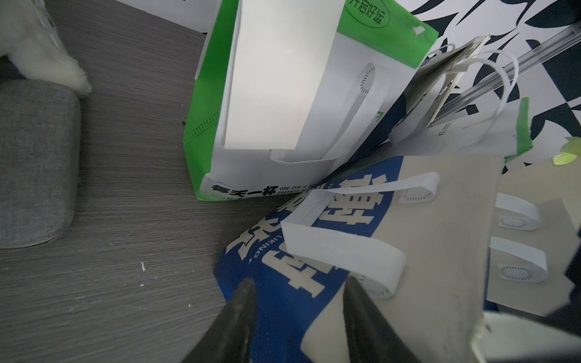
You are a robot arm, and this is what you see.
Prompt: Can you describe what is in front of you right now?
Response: I see several carrier bags with white handles crowded together on a dark, wood-grained surface, some with green and white sides and one with a blue side printed with large pale characters. A grey, rounded, cushion-like object and something white and fluffy are at the left edge. A black-and-white patterned surface shows at the upper right, and dark gripper fingers reach in at the bottom.

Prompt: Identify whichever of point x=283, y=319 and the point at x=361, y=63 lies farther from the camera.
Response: The point at x=361, y=63

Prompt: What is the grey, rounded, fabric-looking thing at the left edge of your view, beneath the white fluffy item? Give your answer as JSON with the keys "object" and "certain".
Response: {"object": "a soft-looking grey cushion-like item, only partly in view", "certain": false}

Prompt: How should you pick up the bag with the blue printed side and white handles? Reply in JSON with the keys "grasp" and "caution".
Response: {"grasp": "Close the gripper on the white strap handles and lift slowly", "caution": "Avoid squeezing or tearing the thin sides, and keep clear of the neighbouring bags"}

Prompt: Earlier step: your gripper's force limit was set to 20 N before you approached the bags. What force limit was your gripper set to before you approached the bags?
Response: The gripper's force limit was set to 20 N.

